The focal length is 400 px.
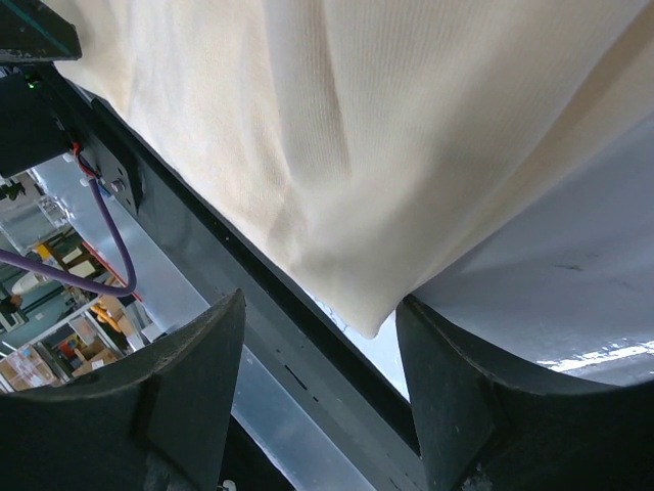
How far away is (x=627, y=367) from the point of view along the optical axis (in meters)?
0.099

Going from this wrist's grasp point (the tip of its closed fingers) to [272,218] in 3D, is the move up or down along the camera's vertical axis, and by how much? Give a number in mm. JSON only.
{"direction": "up", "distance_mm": 30}

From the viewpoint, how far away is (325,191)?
0.108m

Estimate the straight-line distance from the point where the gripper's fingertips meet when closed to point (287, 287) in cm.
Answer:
9.3

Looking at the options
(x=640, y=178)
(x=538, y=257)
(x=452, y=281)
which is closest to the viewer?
(x=640, y=178)

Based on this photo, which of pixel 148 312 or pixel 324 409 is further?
pixel 148 312

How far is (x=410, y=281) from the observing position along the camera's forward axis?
110 mm

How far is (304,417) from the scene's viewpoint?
0.342 m

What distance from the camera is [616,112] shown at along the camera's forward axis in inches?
2.71

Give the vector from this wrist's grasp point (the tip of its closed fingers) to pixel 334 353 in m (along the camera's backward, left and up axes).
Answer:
(-0.086, -0.008, -0.042)

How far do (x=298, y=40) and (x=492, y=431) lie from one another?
0.266 feet

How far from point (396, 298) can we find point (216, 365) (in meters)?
0.055

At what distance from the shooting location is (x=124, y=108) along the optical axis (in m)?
0.185

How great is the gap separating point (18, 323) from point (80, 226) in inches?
193.05

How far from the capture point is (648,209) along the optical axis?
76mm

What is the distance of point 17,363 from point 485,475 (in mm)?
3598

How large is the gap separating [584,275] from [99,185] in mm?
420

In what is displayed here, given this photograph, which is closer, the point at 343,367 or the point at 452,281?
the point at 452,281

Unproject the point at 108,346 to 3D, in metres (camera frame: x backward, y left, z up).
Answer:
(-2.973, 1.622, -0.747)

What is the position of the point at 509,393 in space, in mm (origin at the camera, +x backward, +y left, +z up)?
(-61, -28, -23)

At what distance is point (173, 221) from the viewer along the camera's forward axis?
29.1 centimetres

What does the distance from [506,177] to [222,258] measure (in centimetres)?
21.4

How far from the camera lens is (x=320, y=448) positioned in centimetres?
36.8

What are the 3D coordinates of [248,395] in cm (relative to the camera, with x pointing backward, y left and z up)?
(-45.8, 8.8, -17.1)

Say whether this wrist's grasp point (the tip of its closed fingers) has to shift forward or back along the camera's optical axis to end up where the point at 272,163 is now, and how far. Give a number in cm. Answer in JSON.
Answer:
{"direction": "back", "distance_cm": 2.9}

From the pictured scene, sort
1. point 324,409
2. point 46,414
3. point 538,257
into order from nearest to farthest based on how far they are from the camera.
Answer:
1. point 46,414
2. point 538,257
3. point 324,409

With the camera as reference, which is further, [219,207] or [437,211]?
[219,207]
